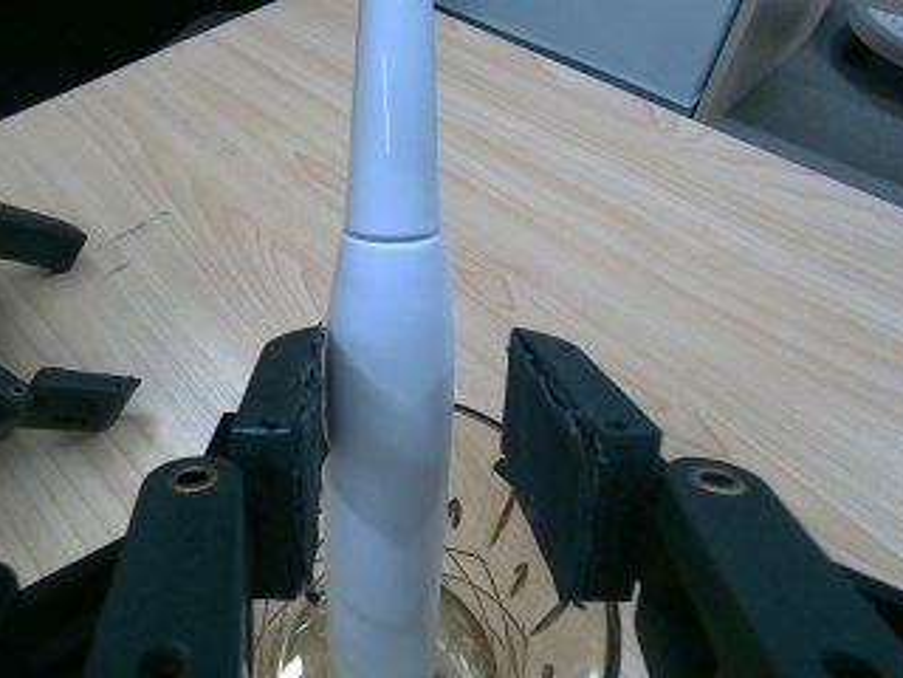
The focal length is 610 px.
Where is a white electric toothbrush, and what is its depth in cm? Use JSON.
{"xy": [390, 357], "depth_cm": 9.0}
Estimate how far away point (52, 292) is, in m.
0.283
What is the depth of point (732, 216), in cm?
29.9
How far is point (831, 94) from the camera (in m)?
1.328
